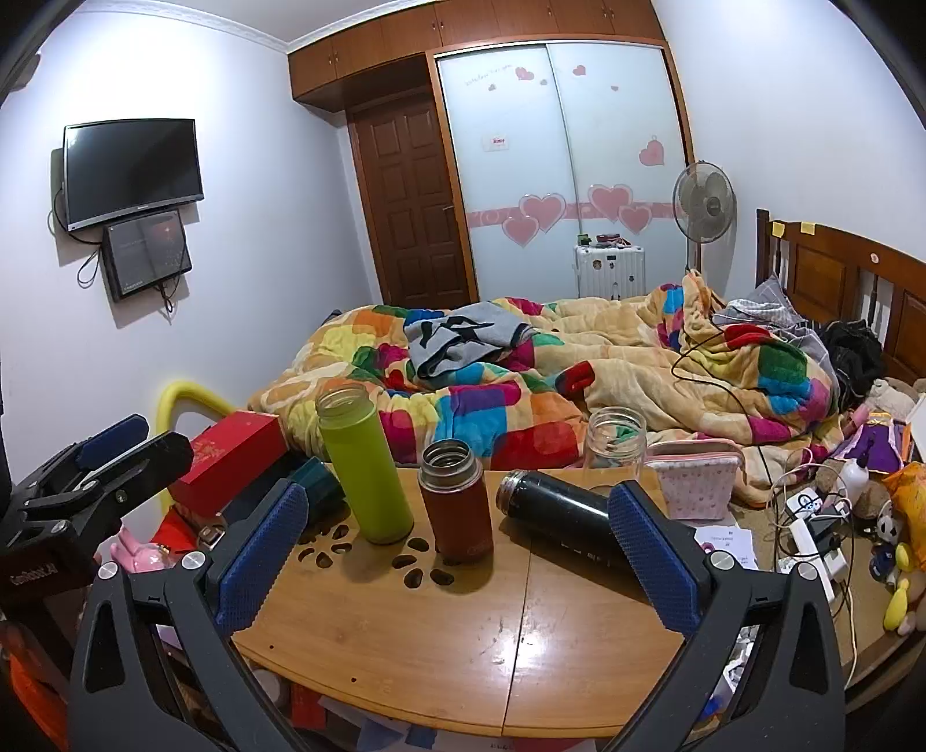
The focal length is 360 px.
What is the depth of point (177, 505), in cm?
57.9
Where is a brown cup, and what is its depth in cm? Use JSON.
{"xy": [451, 481], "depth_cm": 30.2}
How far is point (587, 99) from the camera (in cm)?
154.3
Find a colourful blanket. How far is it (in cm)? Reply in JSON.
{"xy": [519, 390], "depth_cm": 71.7}
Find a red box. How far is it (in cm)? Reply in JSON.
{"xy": [242, 445], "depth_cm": 62.6}
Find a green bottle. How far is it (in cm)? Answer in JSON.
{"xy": [348, 419], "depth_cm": 31.9}
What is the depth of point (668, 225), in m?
1.798
